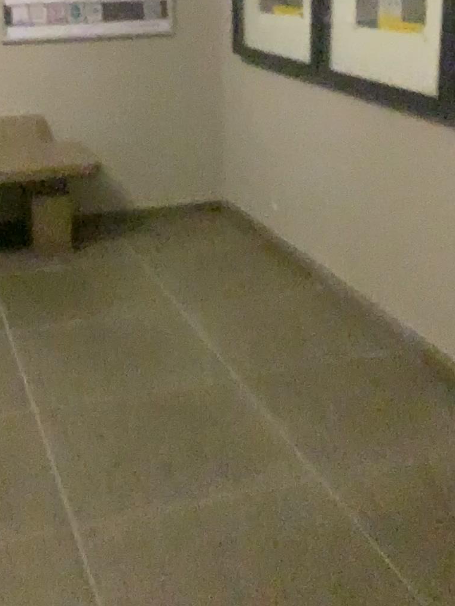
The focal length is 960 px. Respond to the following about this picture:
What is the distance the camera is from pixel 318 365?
336 centimetres

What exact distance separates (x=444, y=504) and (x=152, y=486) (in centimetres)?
78

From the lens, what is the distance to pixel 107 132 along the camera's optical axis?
4858 mm

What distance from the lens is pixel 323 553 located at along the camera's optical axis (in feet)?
7.83

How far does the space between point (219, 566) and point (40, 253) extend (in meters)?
2.42

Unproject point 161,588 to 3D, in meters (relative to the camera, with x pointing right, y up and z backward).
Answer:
(-0.15, -0.66, -2.26)

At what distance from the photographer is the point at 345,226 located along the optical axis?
3.86m

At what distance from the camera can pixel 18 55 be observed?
4.60m

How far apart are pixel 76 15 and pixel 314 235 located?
5.45 ft

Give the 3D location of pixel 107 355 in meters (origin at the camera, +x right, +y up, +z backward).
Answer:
(-0.43, -0.19, -3.44)

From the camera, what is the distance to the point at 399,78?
3.31 m

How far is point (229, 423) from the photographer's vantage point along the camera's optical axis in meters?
2.98

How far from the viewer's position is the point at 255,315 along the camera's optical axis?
3.76 m

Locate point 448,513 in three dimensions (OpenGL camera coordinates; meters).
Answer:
(0.57, -0.54, -2.54)

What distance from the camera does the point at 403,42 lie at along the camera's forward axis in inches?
128
